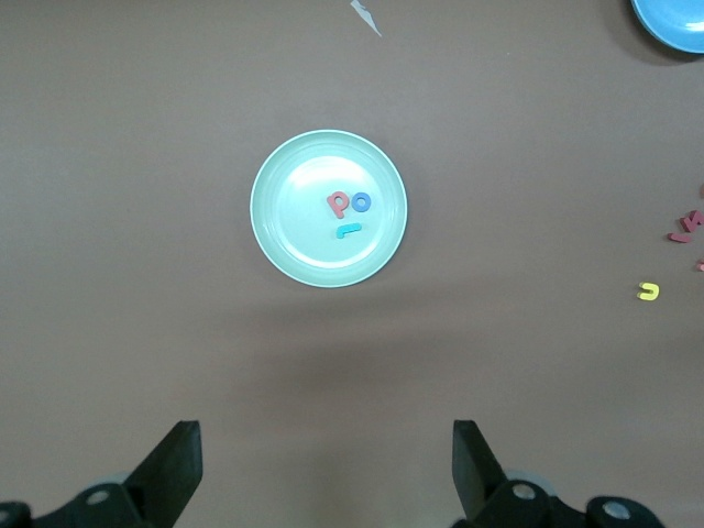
Work out how far left or right the green plate at pixel (x=298, y=242) is from the claw. Round it. Tell me briefly.
Answer: Maybe 0.06 m left.
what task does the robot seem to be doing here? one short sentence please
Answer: it seems to be sorting or placing toy letters onto a plate.
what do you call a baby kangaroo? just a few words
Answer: a joey
To center the gripper's aim on the green plate at pixel (x=298, y=242), which vertical direction in the camera picture? Answer in a sentence.
Answer: Move up in the image.
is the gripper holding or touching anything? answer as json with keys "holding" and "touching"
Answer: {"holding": null, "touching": null}
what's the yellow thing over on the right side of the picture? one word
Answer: letter
